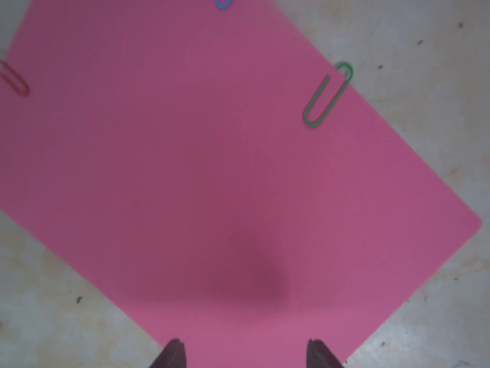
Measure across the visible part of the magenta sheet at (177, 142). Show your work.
Actual size ≈ 20.5 cm
Endpoints: (27, 14), (384, 319)
Size in the image = √((384 − 27)² + (319 − 14)²) = 470 px
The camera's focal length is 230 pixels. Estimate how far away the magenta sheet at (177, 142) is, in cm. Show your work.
Depth = focal length × actual size / size in the image = 230 × 20.5 / 470 = 10.0 cm
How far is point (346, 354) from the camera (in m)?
0.112
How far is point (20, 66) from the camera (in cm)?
10.3
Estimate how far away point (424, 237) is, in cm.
10.2
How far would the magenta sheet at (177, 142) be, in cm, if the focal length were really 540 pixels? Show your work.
Depth = focal length × actual size / size in the image = 540 × 20.5 / 470 = 23.6 cm
